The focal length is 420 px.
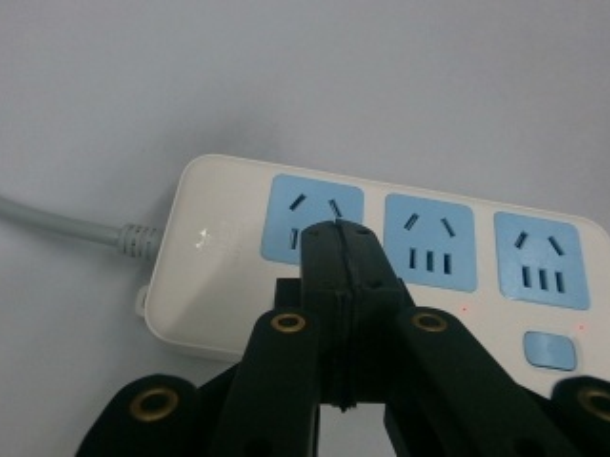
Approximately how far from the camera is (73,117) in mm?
190

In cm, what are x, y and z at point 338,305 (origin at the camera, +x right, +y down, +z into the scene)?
(0.6, 1.4, 7.6)

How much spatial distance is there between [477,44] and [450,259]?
158 mm

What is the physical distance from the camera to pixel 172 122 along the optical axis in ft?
0.641

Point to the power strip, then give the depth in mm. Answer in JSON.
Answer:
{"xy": [426, 277], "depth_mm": 145}

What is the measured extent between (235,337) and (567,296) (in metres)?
0.117

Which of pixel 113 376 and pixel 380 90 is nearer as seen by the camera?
pixel 113 376

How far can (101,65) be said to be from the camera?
0.671 feet

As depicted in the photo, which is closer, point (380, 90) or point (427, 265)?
point (427, 265)

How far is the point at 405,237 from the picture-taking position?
0.495 feet

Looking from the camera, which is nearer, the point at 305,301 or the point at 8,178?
the point at 305,301

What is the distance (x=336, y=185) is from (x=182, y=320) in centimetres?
7.3

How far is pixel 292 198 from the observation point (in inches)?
6.00

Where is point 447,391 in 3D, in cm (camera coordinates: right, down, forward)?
(1.9, 2.2, 5.5)

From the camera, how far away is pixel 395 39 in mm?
235

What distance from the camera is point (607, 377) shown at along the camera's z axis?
0.138 meters

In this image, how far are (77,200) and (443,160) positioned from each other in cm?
16.9

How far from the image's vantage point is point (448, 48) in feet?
0.779
